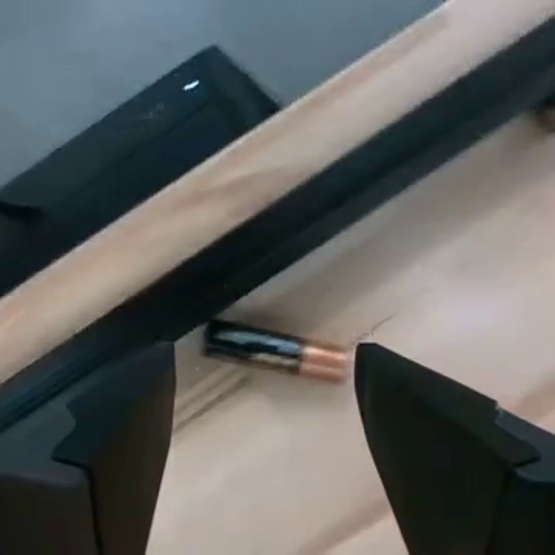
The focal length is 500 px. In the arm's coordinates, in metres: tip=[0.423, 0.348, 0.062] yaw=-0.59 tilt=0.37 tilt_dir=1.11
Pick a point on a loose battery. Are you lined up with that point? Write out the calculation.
Loose battery: pixel (273, 353)
Going straight down, the gripper lands at: (266, 342)
Gap right in the picture ≈ 0.002 m
Gap up in the picture ≈ -0.003 m
Picture right, in the arm's axes = (cos(yaw), sin(yaw)) = (cos(-0.59), sin(-0.59)) = (0.831, -0.556)
Picture up, in the arm's axes = (-sin(yaw), cos(yaw)) = (0.556, 0.831)
Move = gap right * picture right + gap up * picture up = 0.002 * (0.831, -0.556) + (-0.003) * (0.556, 0.831) = (0.000, -0.004) m
New position = tip + move = (0.423, 0.348) + (0.000, -0.004) = (0.423, 0.344) m
Distance to move = sqrt(0.000^2 + (-0.004)^2) = 0.004 m
Lined up (within 0.02 m)? 0.004 < 0.02, so yes
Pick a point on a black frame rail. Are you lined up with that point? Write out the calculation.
Black frame rail: pixel (349, 201)
Going straight down, the gripper lands at: (266, 342)
Gap right in the picture ≈ 0.025 m
Gap up in the picture ≈ 0.045 m
Picture right, in the arm's axes = (cos(yaw), sin(yaw)) = (cos(-0.59), sin(-0.59)) = (0.831, -0.556)
Picture up, in the arm's axes = (-sin(yaw), cos(yaw)) = (0.556, 0.831)
Move = gap right * picture right + gap up * picture up = 0.025 * (0.831, -0.556) + 0.045 * (0.556, 0.831) = (0.046, 0.023) m
New position = tip + move = (0.423, 0.348) + (0.046, 0.023) = (0.469, 0.371) m
Distance to move = sqrt(0.046^2 + 0.023^2) = 0.051 m
Lined up (within 0.02 m)? 0.051 >= 0.02, so no
